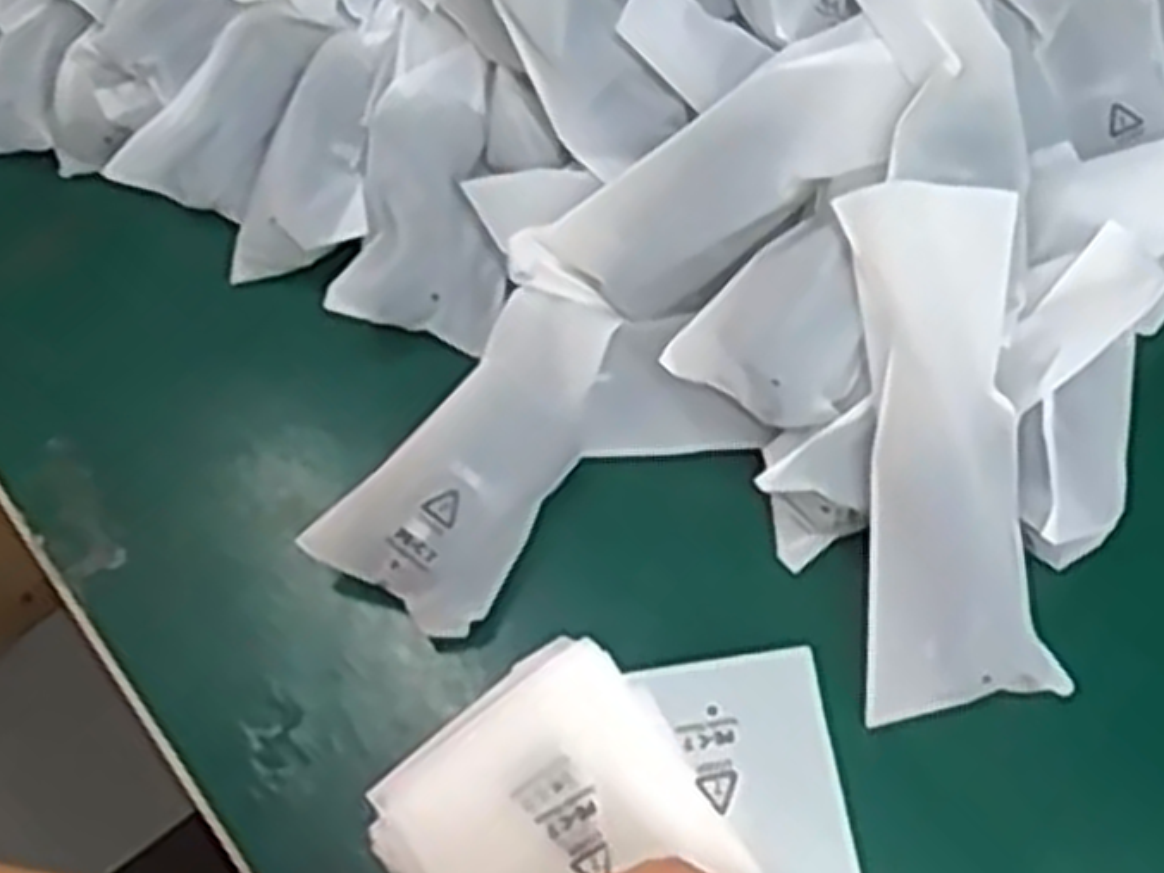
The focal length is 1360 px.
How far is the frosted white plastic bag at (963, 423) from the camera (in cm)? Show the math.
Edge pixels: (912, 179), (970, 703)
True size ≈ 15.9 cm
Size in the image = √((970 − 912)² + (703 − 179)²) = 527 px
Distance from the camera = focal length × true size ÷ size in the image = 1360 × 15.9 ÷ 527 = 41.0 cm
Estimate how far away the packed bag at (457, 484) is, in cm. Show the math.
Edge pixels: (616, 315), (379, 587)
True size ≈ 11.5 cm
Size in the image = √((616 − 379)² + (587 − 315)²) = 361 px
Distance from the camera = focal length × true size ÷ size in the image = 1360 × 11.5 ÷ 361 = 43.3 cm
